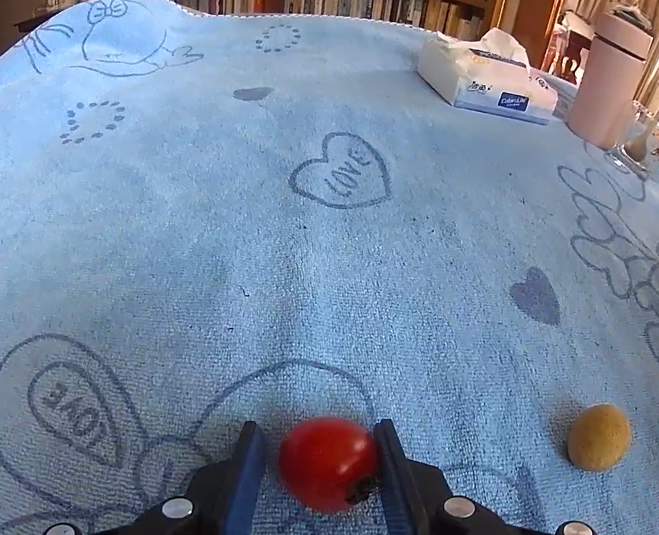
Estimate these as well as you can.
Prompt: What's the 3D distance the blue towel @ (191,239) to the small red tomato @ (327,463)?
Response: 12.2 centimeters

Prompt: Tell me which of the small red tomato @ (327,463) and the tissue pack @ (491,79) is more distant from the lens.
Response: the tissue pack

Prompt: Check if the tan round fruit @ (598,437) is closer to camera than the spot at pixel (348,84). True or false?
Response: true

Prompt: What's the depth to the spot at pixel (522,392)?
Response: 14.2 centimeters

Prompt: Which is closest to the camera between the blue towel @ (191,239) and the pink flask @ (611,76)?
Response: the blue towel

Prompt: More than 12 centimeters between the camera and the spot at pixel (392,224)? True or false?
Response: true

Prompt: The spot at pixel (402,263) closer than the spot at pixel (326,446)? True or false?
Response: false

